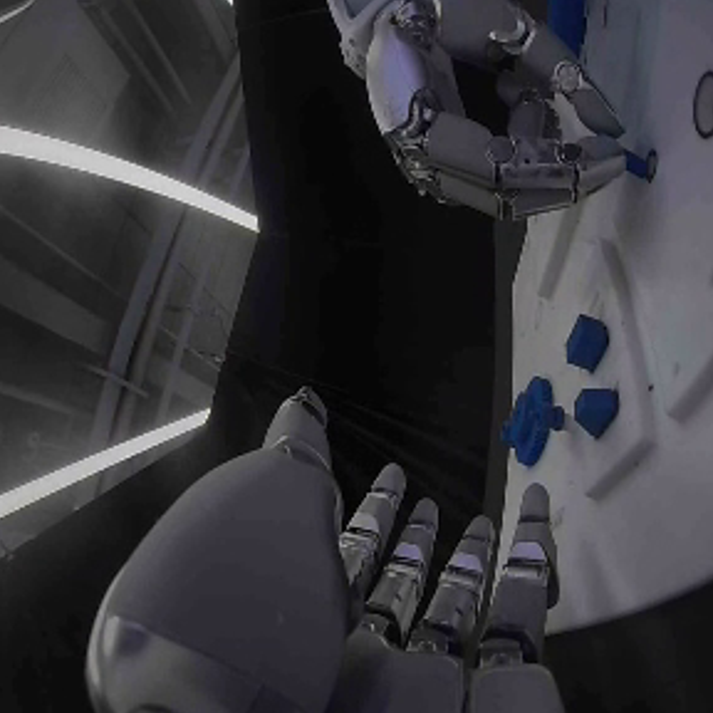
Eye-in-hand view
Operator: What depth does the camera see point (162, 263) at?
[A] 4.7 feet [B] 7.0 feet [C] 3.2 feet
Robot: [B] 7.0 feet
Operator: Measure how far point (149, 303) and point (563, 498) are from each other.
[A] 4.2 feet [B] 8.2 feet
Robot: [B] 8.2 feet
Operator: 1 foot: is point (563, 498) farther than that from the camera?
[A] No [B] Yes
Robot: [A] No
Operator: what is distance of point (38, 488) to the camera
[A] 0.5 feet [B] 1.8 feet [C] 1.0 feet [D] 3.2 feet
Robot: [D] 3.2 feet
Operator: depth of point (38, 117)
[A] 4.3 feet [B] 6.9 feet
Robot: [A] 4.3 feet
Operator: Is it point (45, 352) or point (558, 513) that's closer to the camera?
[A] point (558, 513) [B] point (45, 352)
Robot: [A] point (558, 513)
Operator: From the camera, how far is point (149, 303)?
[A] 14.6 feet [B] 67.0 feet [C] 31.3 feet [D] 6.8 feet
Robot: [D] 6.8 feet
